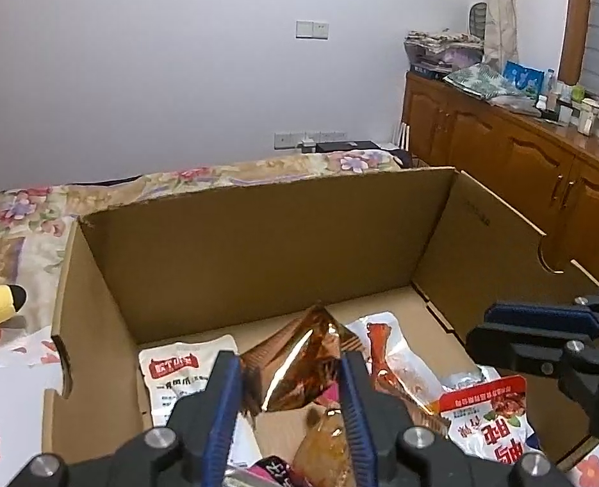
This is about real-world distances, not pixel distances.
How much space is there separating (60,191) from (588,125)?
6.622 ft

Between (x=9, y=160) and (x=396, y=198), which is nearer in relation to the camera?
(x=396, y=198)

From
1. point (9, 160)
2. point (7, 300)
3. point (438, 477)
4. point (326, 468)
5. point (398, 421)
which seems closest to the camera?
point (438, 477)

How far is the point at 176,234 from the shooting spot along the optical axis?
0.27 meters

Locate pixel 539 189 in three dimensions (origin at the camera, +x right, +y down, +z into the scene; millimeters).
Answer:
(964, -227, 1362)

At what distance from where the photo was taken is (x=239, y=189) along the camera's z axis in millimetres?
267

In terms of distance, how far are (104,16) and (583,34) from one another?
7.352 ft

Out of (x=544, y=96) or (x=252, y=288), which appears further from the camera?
(x=544, y=96)

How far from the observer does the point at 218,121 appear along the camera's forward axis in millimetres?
1928

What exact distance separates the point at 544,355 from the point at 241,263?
0.22m

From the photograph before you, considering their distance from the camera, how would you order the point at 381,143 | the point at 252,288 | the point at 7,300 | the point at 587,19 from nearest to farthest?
the point at 252,288, the point at 7,300, the point at 587,19, the point at 381,143

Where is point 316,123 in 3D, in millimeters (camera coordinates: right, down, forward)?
(93, -662, 2115)

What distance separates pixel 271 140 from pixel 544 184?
138.6cm

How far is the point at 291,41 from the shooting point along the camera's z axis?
1803 mm

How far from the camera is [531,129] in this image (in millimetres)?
1343

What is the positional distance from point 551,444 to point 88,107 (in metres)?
2.03

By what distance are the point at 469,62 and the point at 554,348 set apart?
6.910ft

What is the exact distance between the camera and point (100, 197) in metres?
1.09

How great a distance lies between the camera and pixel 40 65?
1.42m

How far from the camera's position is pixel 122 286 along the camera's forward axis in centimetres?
26.9

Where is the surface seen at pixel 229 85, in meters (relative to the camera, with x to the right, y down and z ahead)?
(-0.348, -0.791, 1.838)

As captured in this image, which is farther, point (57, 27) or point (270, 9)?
point (270, 9)

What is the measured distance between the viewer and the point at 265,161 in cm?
131.5
